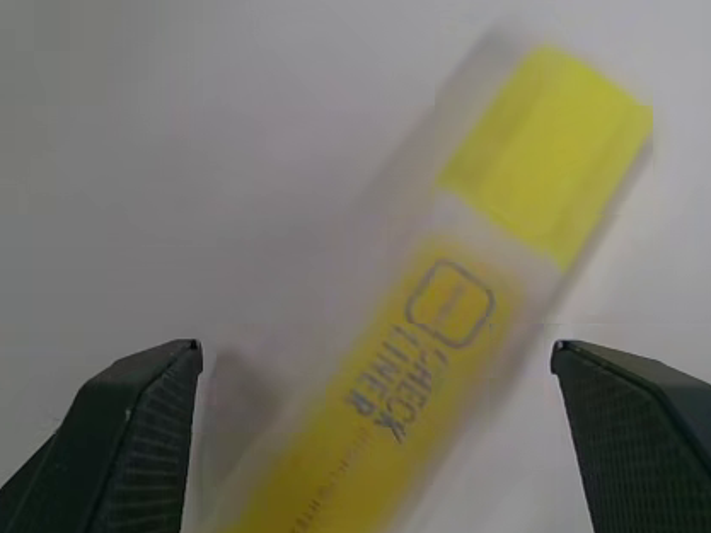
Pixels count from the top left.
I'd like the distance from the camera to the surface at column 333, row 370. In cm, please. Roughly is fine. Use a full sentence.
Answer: From the lens, the surface at column 333, row 370 is about 10 cm away.
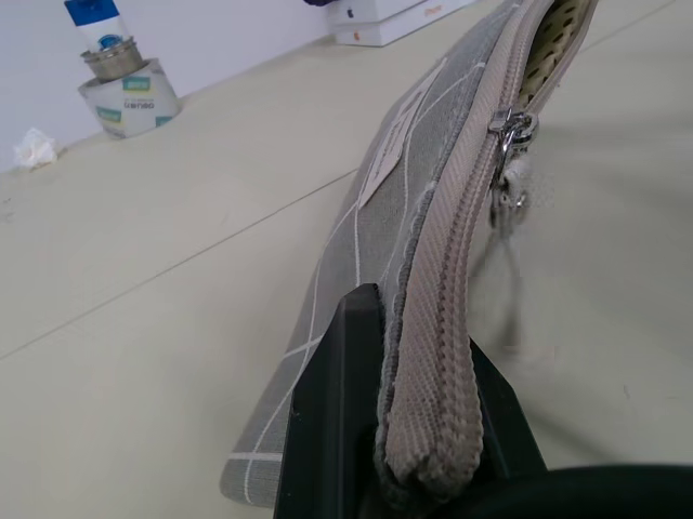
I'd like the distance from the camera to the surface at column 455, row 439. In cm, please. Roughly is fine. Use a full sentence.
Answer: From the lens, the surface at column 455, row 439 is about 6 cm away.
